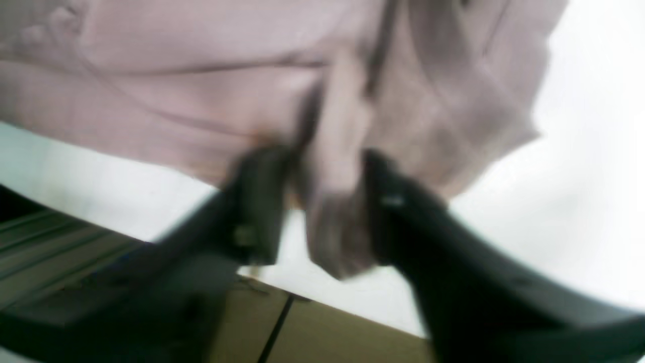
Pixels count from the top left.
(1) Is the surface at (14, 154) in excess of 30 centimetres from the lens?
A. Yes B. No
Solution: B
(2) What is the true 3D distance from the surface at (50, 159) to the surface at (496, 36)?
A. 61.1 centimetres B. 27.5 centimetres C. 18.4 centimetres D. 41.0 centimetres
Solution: B
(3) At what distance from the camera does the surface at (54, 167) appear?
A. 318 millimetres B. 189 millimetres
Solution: B
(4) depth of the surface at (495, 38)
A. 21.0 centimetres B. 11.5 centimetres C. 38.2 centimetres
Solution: B
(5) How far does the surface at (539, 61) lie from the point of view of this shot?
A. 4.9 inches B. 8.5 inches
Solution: A
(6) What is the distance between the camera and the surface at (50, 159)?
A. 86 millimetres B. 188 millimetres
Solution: B
